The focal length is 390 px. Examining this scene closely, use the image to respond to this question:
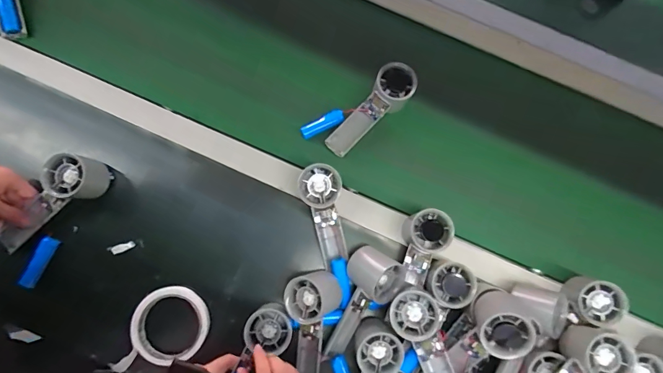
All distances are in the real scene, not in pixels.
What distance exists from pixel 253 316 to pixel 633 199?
1.955ft

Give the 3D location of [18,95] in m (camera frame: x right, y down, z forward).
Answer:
(-0.441, -0.129, 0.544)

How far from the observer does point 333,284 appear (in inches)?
20.15

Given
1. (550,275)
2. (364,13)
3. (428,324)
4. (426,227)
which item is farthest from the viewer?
(364,13)

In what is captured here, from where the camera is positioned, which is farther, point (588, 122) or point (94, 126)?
point (588, 122)

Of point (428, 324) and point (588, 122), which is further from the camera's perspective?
point (588, 122)

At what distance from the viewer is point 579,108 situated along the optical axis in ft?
2.05

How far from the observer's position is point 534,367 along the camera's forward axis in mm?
474

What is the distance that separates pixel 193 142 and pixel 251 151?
0.09 m

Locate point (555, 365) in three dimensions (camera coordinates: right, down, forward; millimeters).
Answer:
(273, 218, 472)

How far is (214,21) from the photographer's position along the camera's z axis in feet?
1.96

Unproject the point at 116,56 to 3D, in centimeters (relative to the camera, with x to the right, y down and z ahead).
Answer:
(-32.0, -19.3, 57.6)

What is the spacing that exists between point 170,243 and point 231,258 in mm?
87

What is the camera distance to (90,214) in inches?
20.74

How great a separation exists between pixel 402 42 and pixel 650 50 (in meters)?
0.46

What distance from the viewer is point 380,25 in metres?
0.64

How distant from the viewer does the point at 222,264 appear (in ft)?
1.76

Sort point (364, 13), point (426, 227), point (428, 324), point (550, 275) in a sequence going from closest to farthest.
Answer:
1. point (428, 324)
2. point (426, 227)
3. point (550, 275)
4. point (364, 13)

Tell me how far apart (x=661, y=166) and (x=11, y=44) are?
997 mm

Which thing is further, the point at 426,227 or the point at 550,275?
the point at 550,275

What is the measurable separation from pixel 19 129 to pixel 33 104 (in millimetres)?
40

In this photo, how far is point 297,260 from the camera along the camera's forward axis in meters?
0.53

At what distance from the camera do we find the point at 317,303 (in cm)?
48.1
